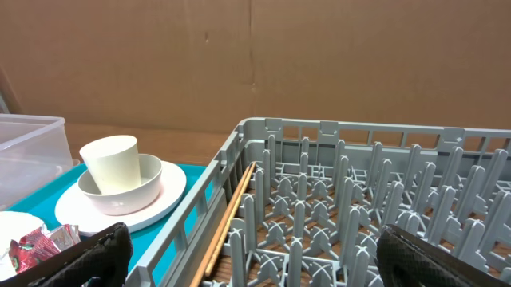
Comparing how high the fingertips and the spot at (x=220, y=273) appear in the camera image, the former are higher.
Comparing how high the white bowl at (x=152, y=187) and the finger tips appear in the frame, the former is higher.
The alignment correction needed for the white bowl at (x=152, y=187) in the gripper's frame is 0.150 metres to the left and 0.147 metres down.
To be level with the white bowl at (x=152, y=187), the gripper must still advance 0.245 metres.
